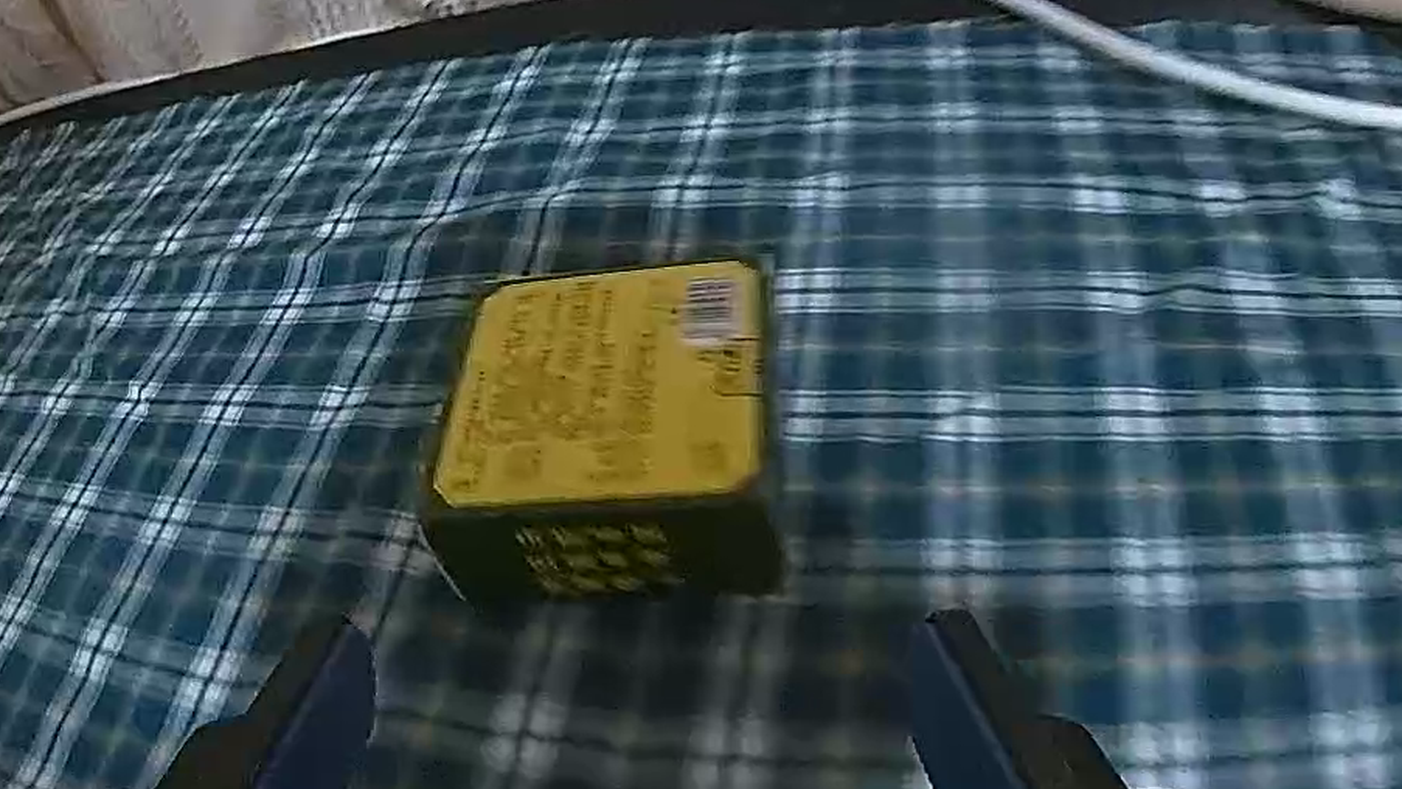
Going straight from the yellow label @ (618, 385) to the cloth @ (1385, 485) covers 6.6 inches.
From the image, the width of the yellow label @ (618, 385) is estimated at 2.4 inches.
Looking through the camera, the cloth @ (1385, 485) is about 6.3 inches away.
